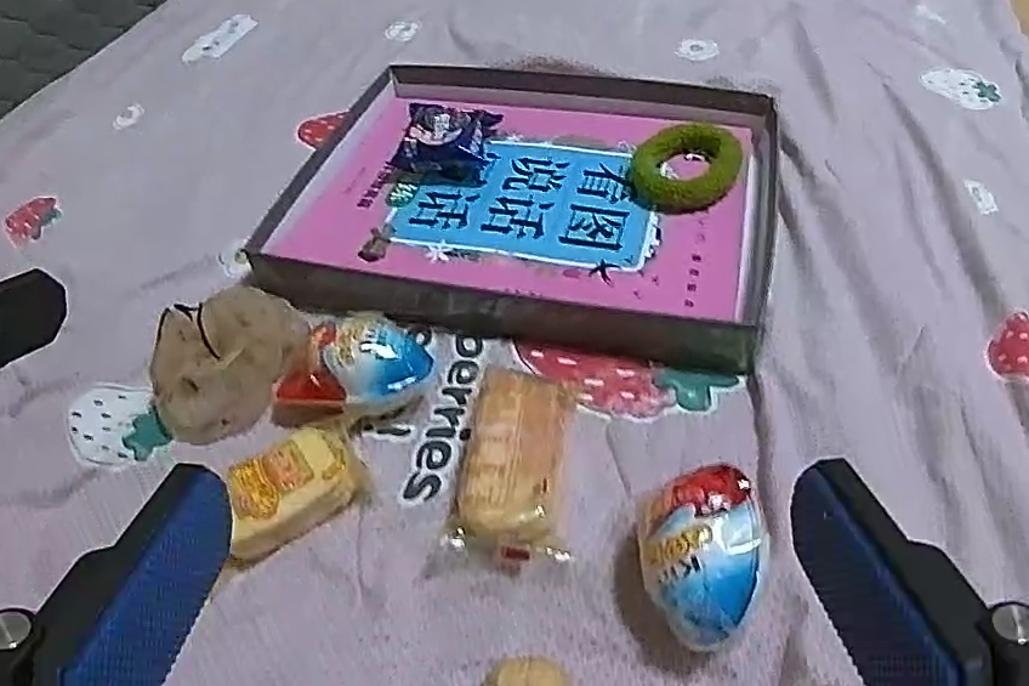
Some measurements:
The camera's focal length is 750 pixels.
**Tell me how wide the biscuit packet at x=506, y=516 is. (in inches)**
1.7

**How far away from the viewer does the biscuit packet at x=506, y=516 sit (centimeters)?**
28.8

